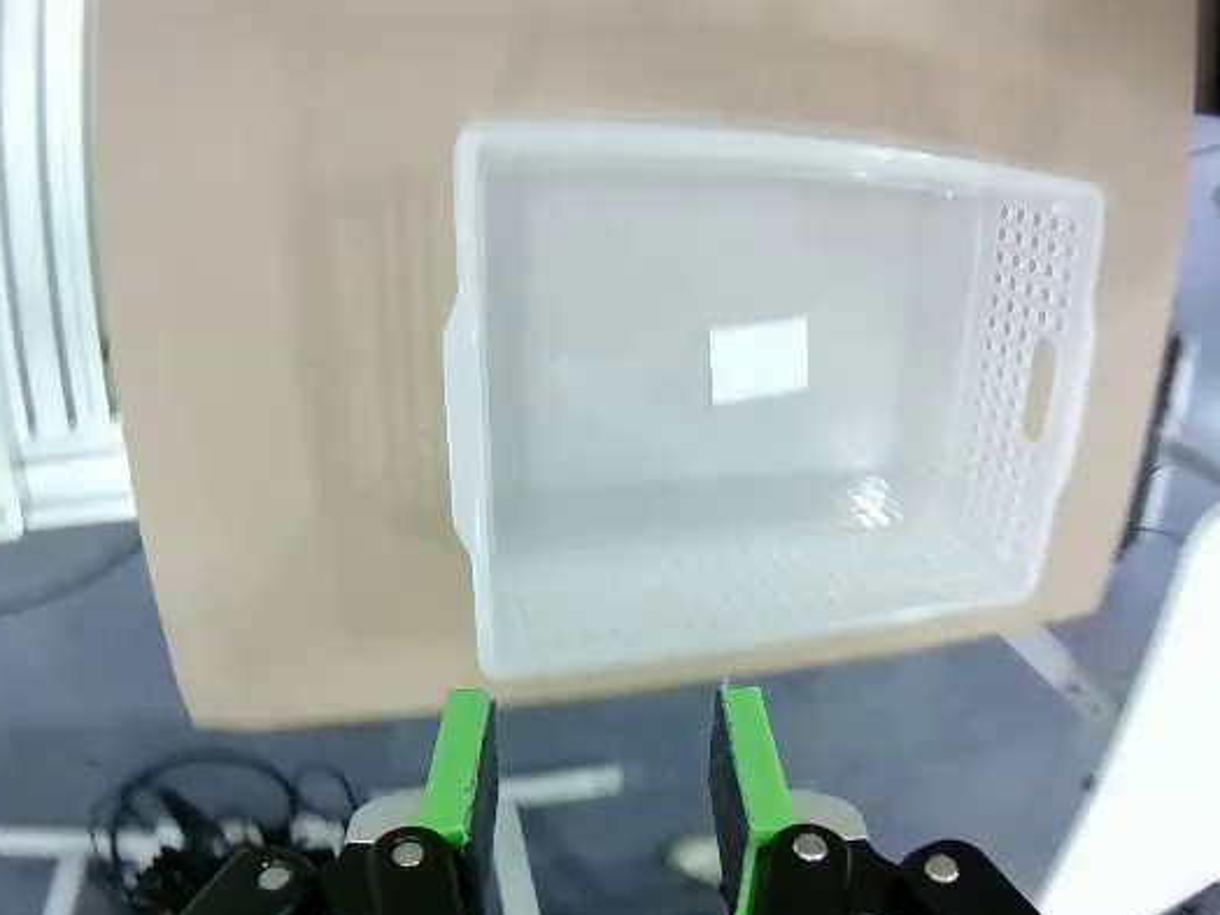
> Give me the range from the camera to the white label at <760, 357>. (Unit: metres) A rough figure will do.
0.39 m
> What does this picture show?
An open white plastic bin with a small white rectangle in it sits on a tan surface, with a green-and-black two-fingered gripper at the bottom edge and cables on the grey floor below.
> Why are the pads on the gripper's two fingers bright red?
The pads on the gripper's fingers are green, not red.
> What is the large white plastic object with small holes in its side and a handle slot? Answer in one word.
Basket
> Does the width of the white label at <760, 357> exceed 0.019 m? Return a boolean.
True
